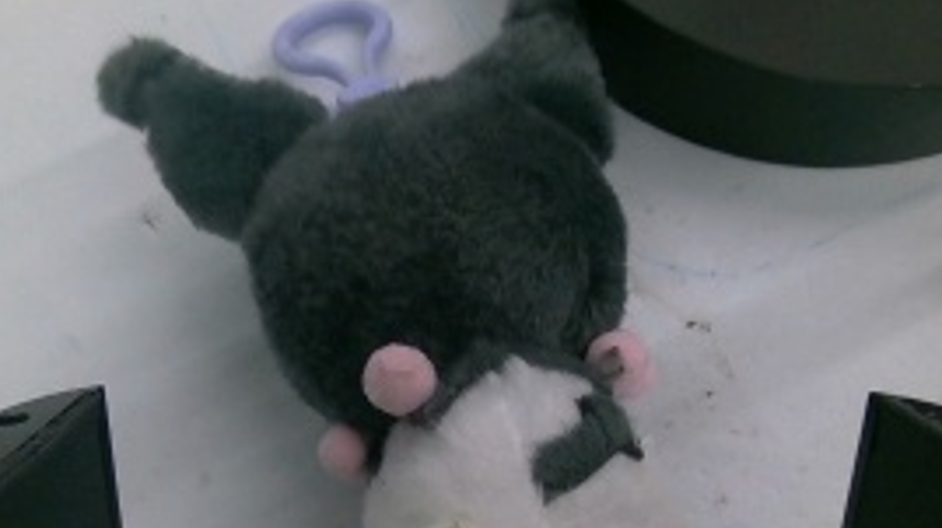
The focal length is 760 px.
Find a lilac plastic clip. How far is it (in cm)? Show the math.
Pixel: (348, 12)
Opposite edges: (274, 57), (383, 51)
Size in the image = sqrt((383 - 274)**2 + (57 - 51)**2) = 109 px
True size ~ 2.5 cm
Depth = focal length * true size / size in the image = 760 * 2.5 / 109 = 17.4 cm
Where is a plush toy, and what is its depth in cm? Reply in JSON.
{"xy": [421, 215], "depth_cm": 10.9}
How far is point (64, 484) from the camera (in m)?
0.084
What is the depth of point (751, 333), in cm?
15.6
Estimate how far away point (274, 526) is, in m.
0.154
